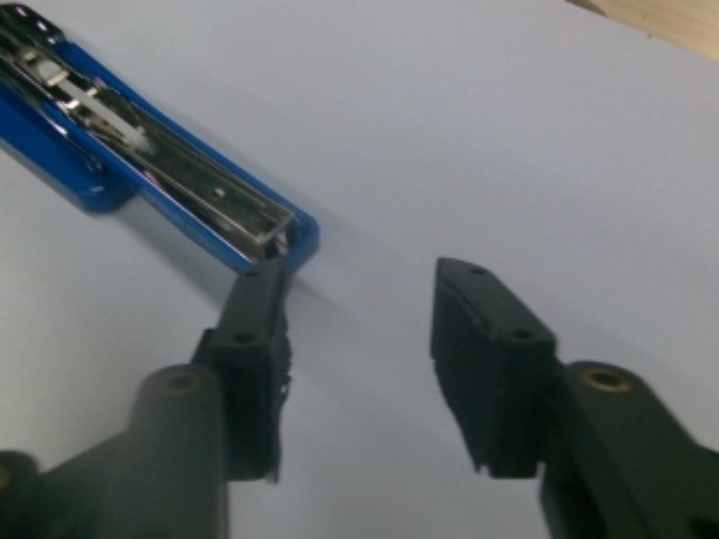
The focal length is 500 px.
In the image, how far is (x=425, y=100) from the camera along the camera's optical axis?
8.70 inches

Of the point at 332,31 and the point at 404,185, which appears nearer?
the point at 404,185

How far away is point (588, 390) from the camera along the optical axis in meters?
0.069

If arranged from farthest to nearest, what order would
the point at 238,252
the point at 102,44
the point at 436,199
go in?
the point at 102,44
the point at 436,199
the point at 238,252

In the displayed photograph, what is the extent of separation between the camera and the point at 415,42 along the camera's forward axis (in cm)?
24.1

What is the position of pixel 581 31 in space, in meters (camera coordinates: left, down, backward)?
(-0.106, -0.115, -0.249)

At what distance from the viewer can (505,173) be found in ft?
0.662

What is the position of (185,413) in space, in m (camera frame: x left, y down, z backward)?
(0.022, 0.018, -0.062)

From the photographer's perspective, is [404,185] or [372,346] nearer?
[372,346]

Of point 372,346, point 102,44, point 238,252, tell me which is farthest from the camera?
point 102,44

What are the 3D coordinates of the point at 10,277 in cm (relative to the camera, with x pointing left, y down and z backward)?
(12.4, 0.3, -16.7)

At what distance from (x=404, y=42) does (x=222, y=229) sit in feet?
0.496

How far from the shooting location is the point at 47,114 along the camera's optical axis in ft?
0.581

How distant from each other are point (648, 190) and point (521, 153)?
0.048m

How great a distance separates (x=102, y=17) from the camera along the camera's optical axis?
0.243 meters

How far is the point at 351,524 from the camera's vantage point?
0.446 ft

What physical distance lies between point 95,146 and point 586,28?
9.05 inches

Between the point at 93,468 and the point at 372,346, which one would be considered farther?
the point at 372,346

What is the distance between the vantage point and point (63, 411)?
146 mm

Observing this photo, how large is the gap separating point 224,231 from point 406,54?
0.144 meters

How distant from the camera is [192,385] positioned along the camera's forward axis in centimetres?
6.7

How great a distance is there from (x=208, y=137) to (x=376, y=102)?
0.074 meters
